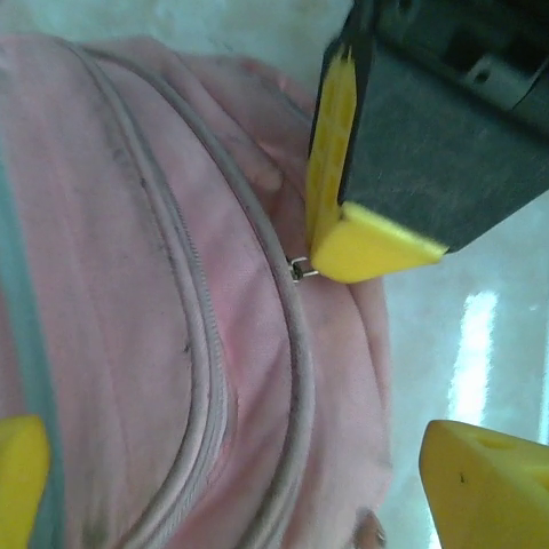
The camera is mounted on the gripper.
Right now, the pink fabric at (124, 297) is 6.9cm from the gripper tips.
